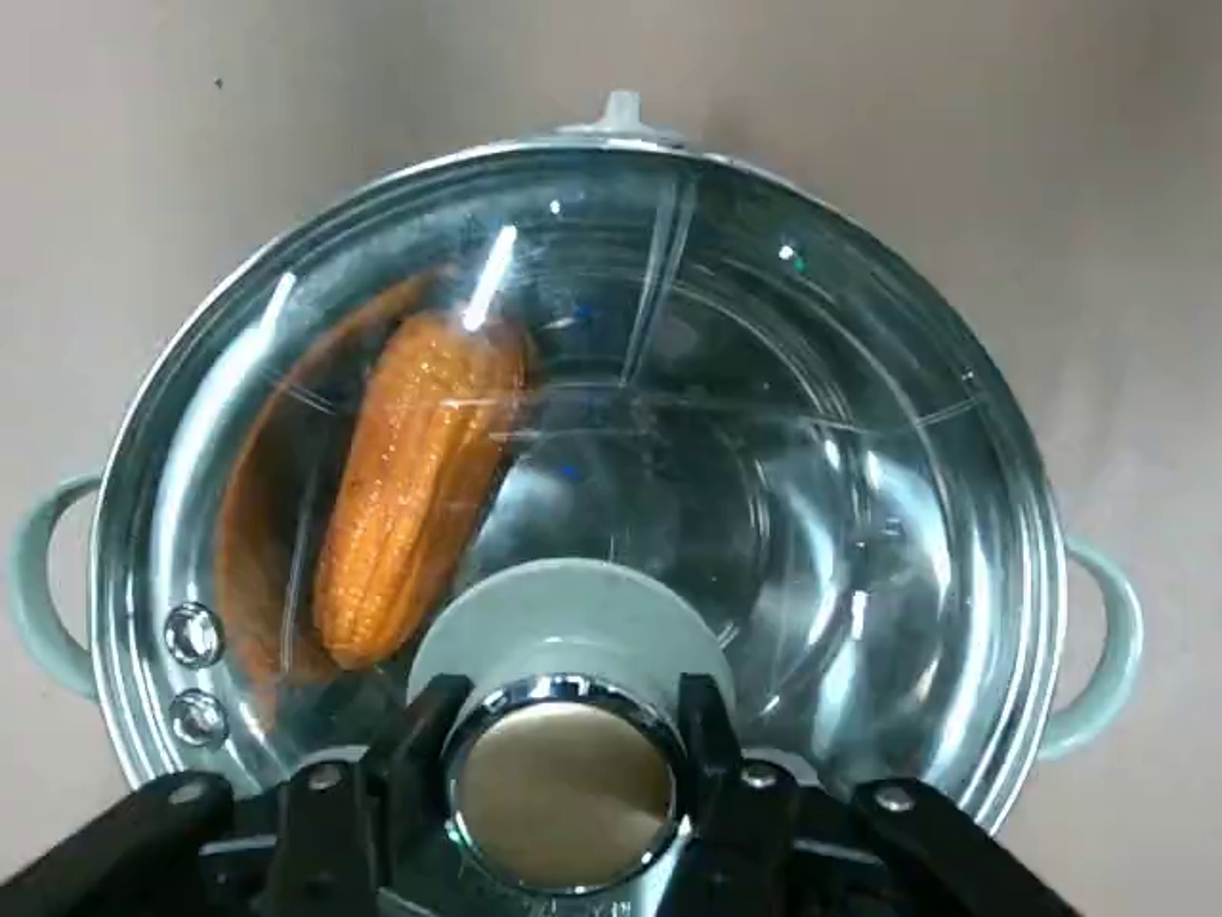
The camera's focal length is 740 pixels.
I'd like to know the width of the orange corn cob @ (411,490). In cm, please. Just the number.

4.6

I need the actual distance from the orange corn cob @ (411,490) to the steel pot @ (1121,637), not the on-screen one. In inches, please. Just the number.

8.5

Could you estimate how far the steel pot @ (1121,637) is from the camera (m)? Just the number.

0.217

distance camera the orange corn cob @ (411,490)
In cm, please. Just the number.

22.8

